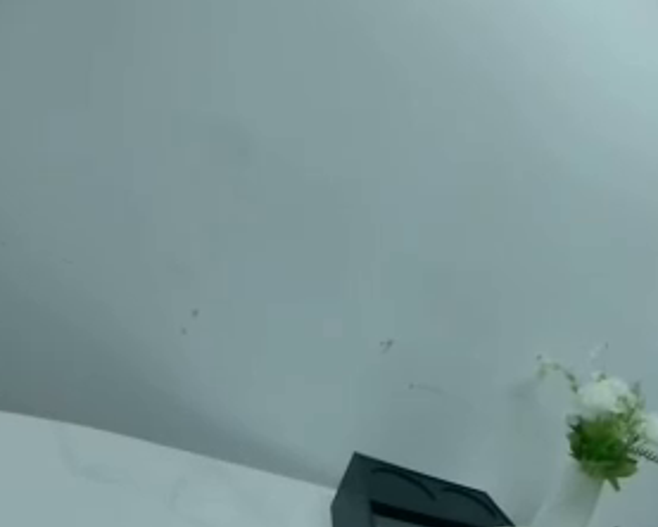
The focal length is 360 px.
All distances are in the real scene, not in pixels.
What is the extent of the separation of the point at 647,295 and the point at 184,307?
0.752m

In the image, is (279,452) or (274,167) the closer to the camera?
(279,452)

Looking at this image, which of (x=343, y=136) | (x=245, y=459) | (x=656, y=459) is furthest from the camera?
(x=343, y=136)

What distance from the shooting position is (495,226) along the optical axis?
0.508 metres

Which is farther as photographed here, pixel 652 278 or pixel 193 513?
pixel 652 278

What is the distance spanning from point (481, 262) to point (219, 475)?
44.2 centimetres

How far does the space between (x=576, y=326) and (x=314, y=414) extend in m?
0.433

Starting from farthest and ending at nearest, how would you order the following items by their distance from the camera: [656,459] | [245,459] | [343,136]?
[343,136]
[245,459]
[656,459]

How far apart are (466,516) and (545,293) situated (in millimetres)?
360

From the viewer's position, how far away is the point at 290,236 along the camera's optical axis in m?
0.510

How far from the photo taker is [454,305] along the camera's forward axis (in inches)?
19.44

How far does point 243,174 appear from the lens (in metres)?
0.521

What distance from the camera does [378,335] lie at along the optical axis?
1.609 feet

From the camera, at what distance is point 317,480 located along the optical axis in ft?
1.526

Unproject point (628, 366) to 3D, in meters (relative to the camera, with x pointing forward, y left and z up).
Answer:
(0.473, -0.522, -0.162)

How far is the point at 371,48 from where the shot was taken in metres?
0.542

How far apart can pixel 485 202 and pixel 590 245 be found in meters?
0.202

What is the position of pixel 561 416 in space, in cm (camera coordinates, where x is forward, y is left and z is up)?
(46.6, -36.8, -24.3)

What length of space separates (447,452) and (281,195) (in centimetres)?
42.8

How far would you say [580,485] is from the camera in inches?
12.71

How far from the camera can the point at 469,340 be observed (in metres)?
0.487

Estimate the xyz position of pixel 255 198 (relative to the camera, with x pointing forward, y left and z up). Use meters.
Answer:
(0.517, 0.096, 0.084)
